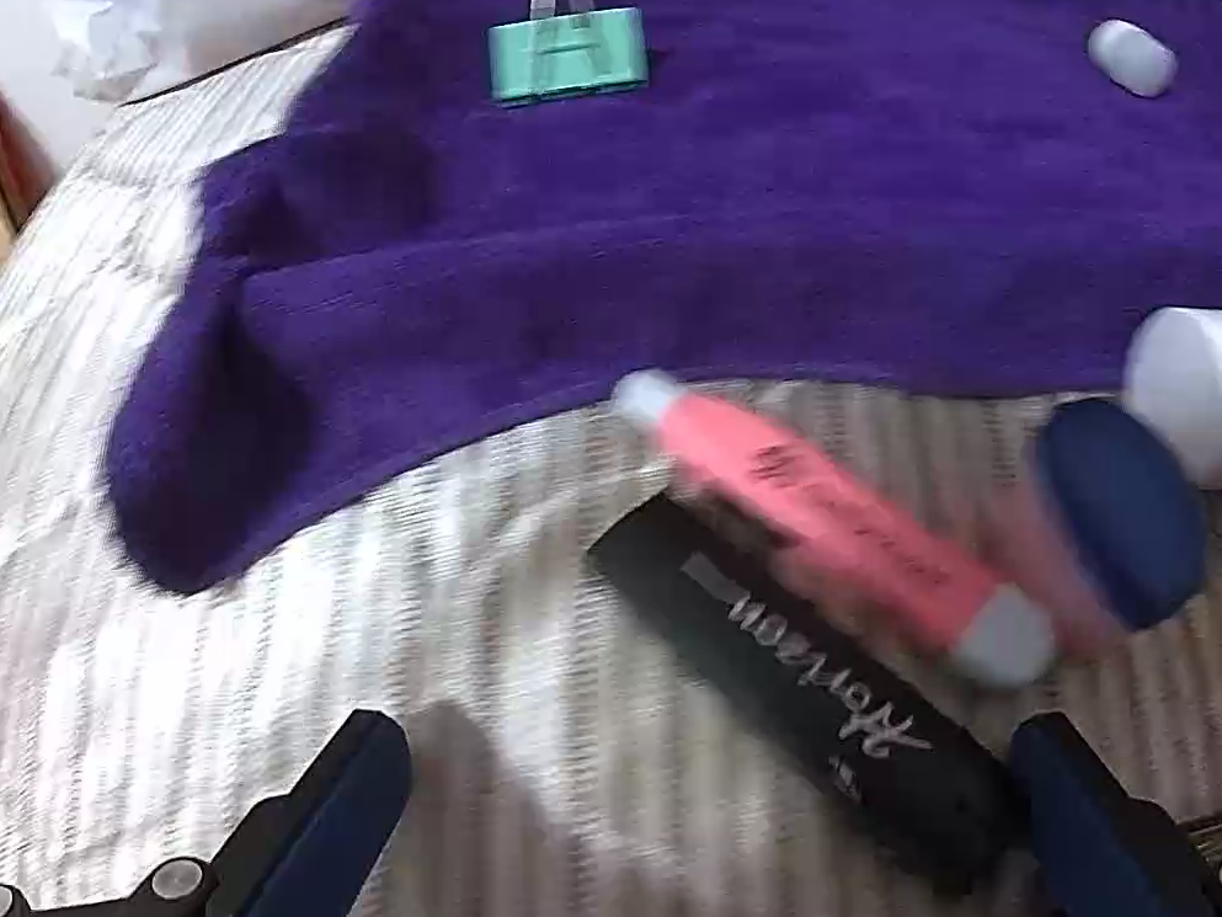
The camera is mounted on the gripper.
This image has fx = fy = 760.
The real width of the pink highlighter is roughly 1.6 centimeters.
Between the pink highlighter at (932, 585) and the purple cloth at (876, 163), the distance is 12.0 centimeters.
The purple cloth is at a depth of 17.9 centimeters.
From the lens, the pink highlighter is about 11.6 centimeters away.
